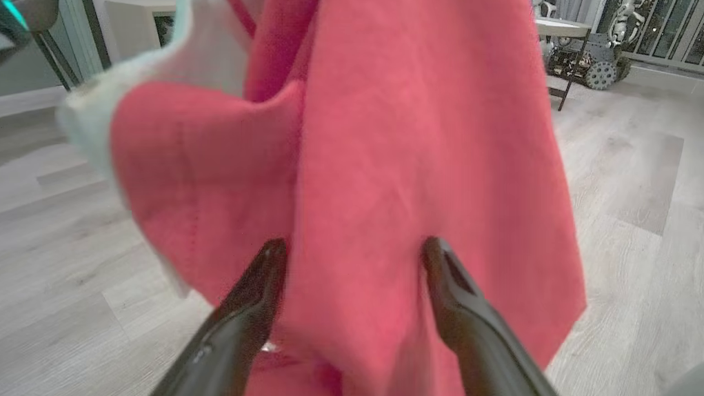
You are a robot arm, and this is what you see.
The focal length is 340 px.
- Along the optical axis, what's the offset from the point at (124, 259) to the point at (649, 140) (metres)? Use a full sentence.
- The difference in camera distance, the point at (649, 140) minus the point at (124, 259), is 0.85 m.
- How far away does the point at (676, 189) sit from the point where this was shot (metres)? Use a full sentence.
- The point at (676, 189) appears at a camera distance of 1.28 m.
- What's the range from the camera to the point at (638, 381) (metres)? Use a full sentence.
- The picture puts the point at (638, 381) at a depth of 0.63 m.
